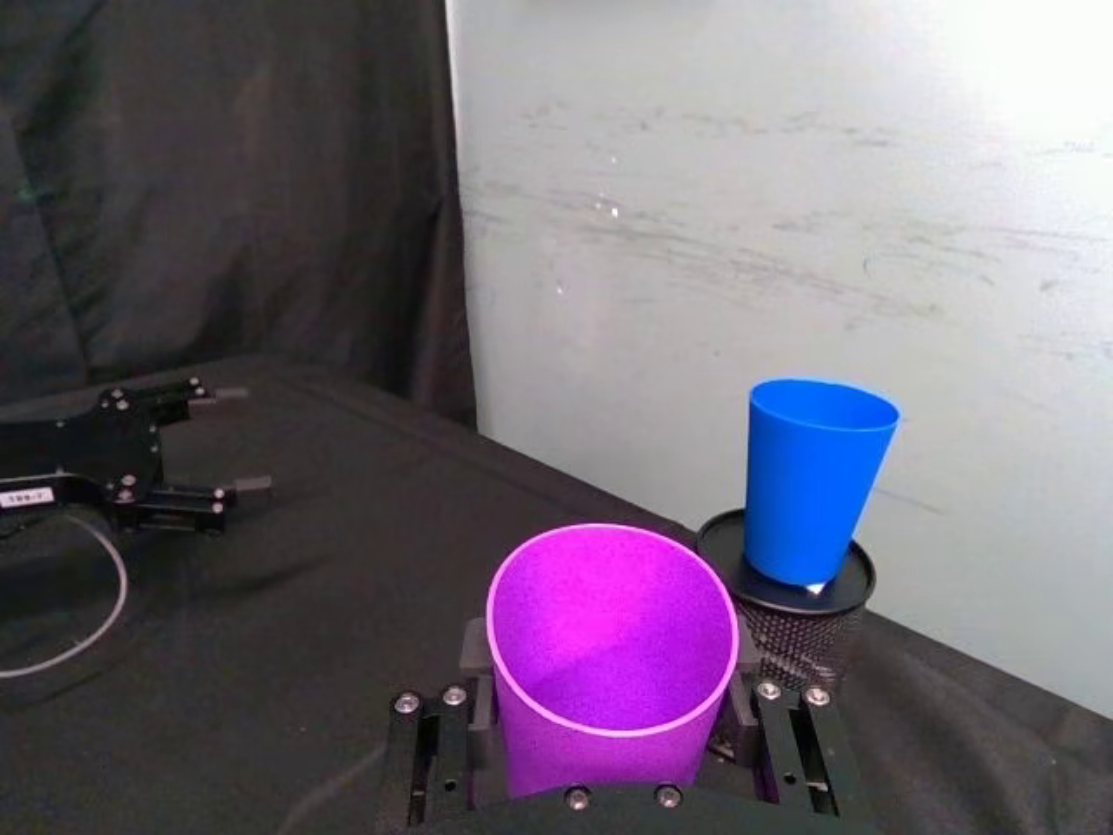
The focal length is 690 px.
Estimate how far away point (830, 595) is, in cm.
30.5
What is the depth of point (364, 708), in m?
0.356
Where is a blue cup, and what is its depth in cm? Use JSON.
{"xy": [821, 435], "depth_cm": 27.7}
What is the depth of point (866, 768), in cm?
33.5
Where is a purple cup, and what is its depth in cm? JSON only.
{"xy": [609, 607], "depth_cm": 16.6}
